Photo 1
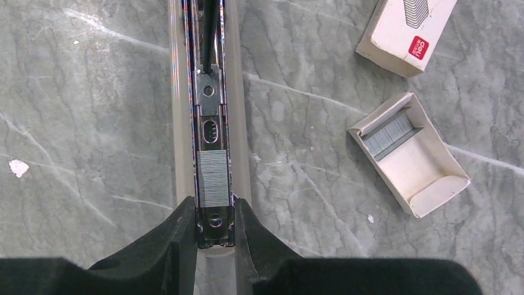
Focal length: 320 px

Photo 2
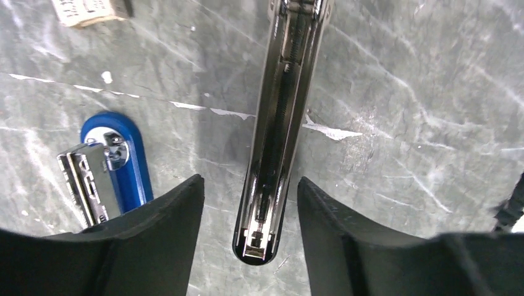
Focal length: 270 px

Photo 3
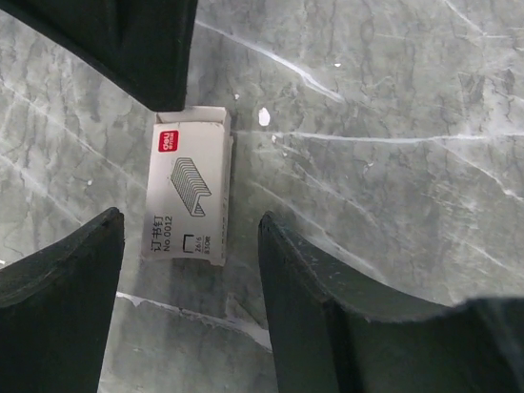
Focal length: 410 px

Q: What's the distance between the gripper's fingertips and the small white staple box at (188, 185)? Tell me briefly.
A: 0.013 meters, roughly.
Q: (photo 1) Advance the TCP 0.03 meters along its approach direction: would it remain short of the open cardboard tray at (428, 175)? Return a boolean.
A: false
